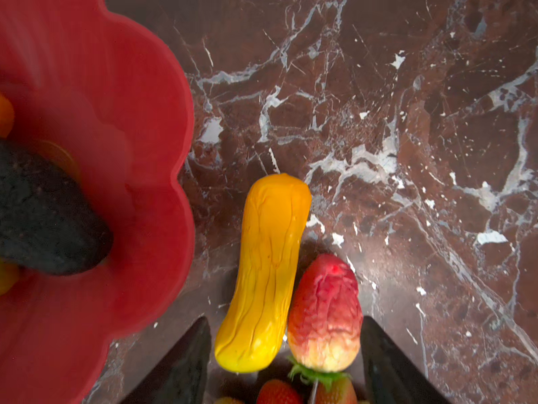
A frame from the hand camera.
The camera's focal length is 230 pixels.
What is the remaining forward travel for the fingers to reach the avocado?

44 millimeters

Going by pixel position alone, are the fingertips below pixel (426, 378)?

No

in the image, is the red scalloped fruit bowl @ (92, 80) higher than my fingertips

Yes

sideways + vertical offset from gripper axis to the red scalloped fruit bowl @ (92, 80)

Left: 128 millimeters / up: 87 millimeters

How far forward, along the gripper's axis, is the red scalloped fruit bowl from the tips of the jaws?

111 millimeters

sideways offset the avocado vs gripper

Left: 134 millimeters

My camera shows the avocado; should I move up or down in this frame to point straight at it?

Up

